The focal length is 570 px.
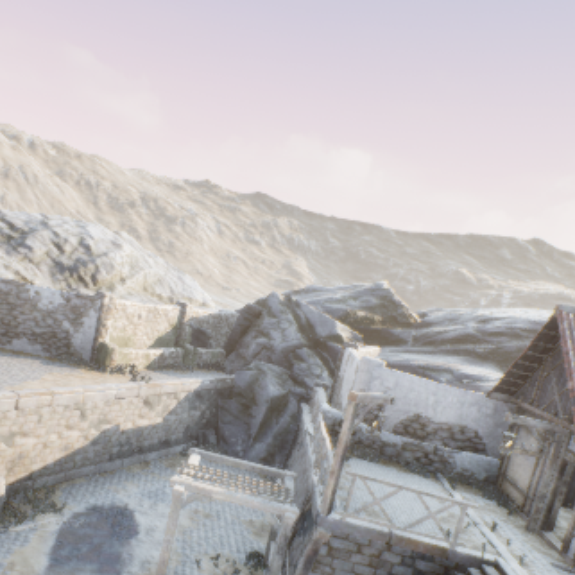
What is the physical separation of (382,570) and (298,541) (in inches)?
110

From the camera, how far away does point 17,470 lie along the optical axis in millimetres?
16723

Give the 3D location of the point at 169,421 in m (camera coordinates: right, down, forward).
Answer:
(-5.23, 5.97, 24.14)

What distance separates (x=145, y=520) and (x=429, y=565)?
8.96m

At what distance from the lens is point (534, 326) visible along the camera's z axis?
1343 inches

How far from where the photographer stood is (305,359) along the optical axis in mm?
28883

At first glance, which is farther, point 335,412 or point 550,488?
point 335,412

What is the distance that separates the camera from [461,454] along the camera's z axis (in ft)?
64.1

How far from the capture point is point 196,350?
2965 cm

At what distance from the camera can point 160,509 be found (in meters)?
18.5

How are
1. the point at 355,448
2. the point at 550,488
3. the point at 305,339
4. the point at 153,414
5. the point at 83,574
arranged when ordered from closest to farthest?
1. the point at 83,574
2. the point at 550,488
3. the point at 355,448
4. the point at 153,414
5. the point at 305,339

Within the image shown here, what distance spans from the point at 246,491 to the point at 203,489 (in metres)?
1.15

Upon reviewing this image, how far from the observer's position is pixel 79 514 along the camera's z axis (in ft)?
54.2

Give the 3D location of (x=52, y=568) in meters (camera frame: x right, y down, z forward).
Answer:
(-6.02, 7.26, 13.20)

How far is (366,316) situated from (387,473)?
1849 centimetres

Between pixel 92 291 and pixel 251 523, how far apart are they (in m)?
16.5

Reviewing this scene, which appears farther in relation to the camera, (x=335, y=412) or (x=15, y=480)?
(x=335, y=412)

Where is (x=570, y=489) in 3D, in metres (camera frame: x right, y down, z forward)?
(8.99, 6.70, 19.42)

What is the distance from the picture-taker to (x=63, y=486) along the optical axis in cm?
1828

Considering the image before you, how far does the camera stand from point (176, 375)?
26285mm

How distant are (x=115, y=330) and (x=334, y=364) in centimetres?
1104

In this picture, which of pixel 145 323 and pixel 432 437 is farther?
pixel 145 323

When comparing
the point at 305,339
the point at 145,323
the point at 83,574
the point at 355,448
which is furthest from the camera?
the point at 305,339
